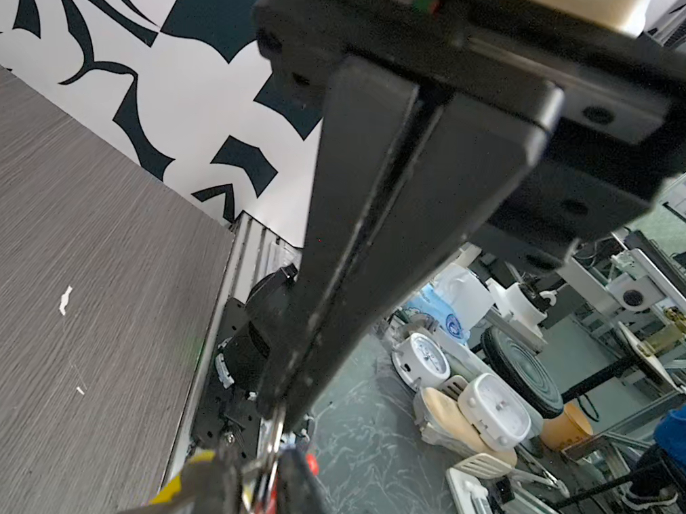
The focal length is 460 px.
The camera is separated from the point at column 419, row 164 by 9.7 centimetres.
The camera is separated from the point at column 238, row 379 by 48.6 centimetres.
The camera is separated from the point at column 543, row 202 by 13.1 centimetres.
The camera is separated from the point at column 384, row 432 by 64.6 centimetres.
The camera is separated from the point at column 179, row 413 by 43.1 centimetres.
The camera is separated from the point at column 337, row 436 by 57.3 centimetres.
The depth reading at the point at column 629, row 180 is 11.4 centimetres.
